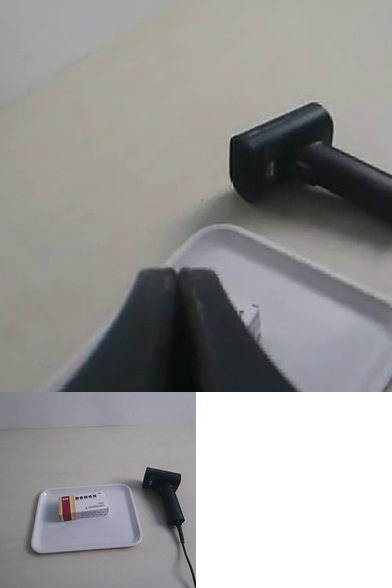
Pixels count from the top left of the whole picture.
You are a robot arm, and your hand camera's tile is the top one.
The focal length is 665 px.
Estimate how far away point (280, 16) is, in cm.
88.6
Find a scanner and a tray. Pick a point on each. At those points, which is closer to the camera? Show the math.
Scanner: at (315, 166), depth ≈ 60.0 cm
Tray: at (342, 339), depth ≈ 48.6 cm
Comparison: 48.6 < 60.0
Answer: tray
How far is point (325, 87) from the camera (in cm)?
74.1
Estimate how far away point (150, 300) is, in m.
0.101
